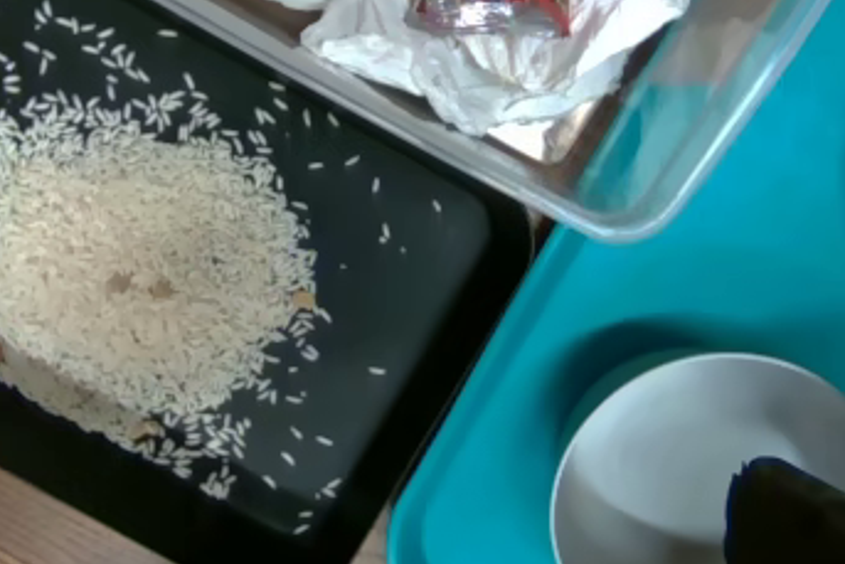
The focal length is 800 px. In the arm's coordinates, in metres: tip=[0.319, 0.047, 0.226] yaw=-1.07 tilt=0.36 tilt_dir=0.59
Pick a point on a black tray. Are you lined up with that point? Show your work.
Black tray: at (245, 552)
Going straight down, the gripper lands at: (367, 237)
Error right in the picture ≈ -0.050 m
Error up in the picture ≈ -0.132 m
Picture right, in the arm's axes = (cos(yaw), sin(yaw)) = (cos(-1.07), sin(-1.07)) = (0.480, -0.877)
Picture up, in the arm's axes = (-sin(yaw), cos(yaw)) = (0.877, 0.480)
Move = error right · picture right + error up · picture up = -0.050 · (0.480, -0.877) + (-0.132) · (0.877, 0.480) = (-0.140, -0.020) m
Target = tip + move = (0.319, 0.047) + (-0.140, -0.020) = (0.179, 0.027) m
Distance to move = √((-0.140)² + (-0.020)²) = 0.141 m
Lined up (within 0.02 m)? 0.141 ≥ 0.02, so no
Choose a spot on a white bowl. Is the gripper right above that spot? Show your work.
White bowl: at (705, 412)
Going straight down, the gripper lands at: (367, 237)
Error right in the picture ≈ 0.138 m
Error up in the picture ≈ -0.069 m
Picture right, in the arm's axes = (cos(yaw), sin(yaw)) = (cos(-1.07), sin(-1.07)) = (0.480, -0.877)
Picture up, in the arm's axes = (-sin(yaw), cos(yaw)) = (0.877, 0.480)
Move = error right · picture right + error up · picture up = 0.138 · (0.480, -0.877) + (-0.069) · (0.877, 0.480) = (0.006, -0.154) m
Target = tip + move = (0.319, 0.047) + (0.006, -0.154) = (0.325, -0.107) m
Distance to move = √(0.006² + (-0.154)²) = 0.154 m
Lined up (within 0.02 m)? 0.154 ≥ 0.02, so no
